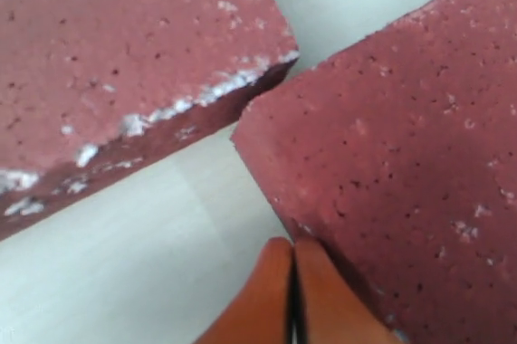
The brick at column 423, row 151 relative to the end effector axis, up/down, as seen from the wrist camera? up: 3.1 cm
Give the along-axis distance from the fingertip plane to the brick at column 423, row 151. 1.0 cm
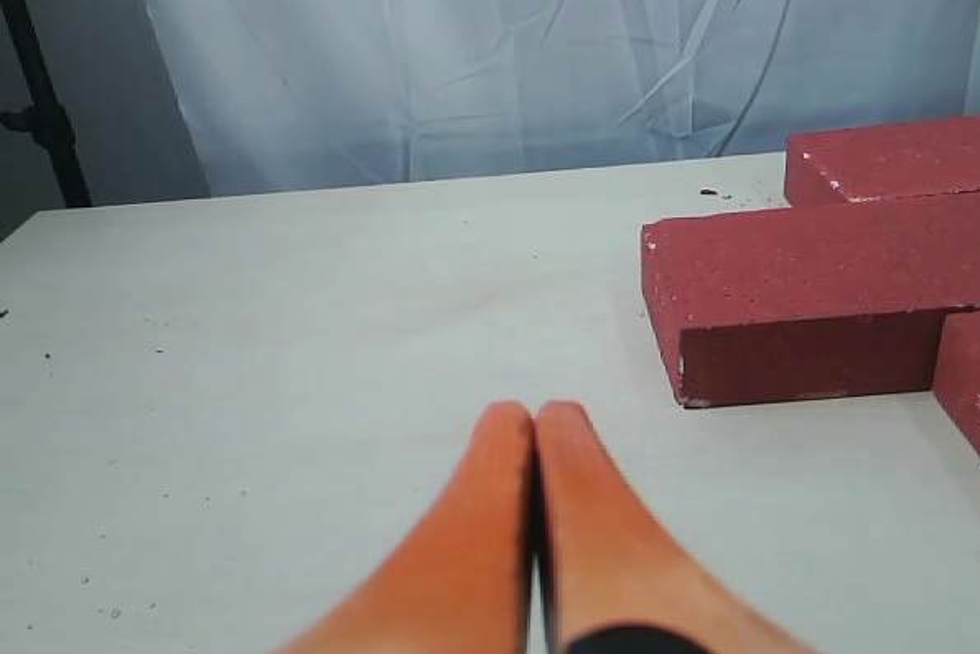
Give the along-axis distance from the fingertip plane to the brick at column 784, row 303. 26.8 cm
